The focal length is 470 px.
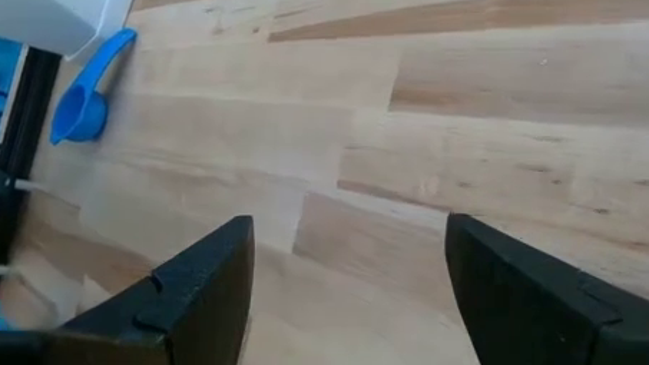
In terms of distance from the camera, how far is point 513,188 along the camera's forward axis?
0.205 meters

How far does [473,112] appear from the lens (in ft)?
0.727

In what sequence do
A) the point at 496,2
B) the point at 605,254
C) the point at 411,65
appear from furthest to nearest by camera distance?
the point at 411,65, the point at 496,2, the point at 605,254

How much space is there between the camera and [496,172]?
211mm

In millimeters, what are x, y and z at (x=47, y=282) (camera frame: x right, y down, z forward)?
(-293, 106, 487)

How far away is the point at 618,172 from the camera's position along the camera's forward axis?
182 millimetres

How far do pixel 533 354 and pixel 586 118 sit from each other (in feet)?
0.486

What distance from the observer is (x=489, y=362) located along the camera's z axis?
8.9cm

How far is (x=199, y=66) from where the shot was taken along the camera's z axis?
376 millimetres

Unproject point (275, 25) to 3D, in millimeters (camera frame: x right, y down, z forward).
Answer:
(-35, -112, 325)

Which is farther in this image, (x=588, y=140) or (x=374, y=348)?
(x=374, y=348)

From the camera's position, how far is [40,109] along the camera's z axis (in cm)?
58.8

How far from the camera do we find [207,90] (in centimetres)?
36.4

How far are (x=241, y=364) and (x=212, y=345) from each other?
233 millimetres

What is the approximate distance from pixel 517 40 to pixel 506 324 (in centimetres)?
16.9

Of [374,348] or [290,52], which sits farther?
[290,52]

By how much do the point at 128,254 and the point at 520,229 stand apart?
321 millimetres

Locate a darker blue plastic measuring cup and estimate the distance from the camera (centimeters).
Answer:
(89, 92), 45.0 centimeters
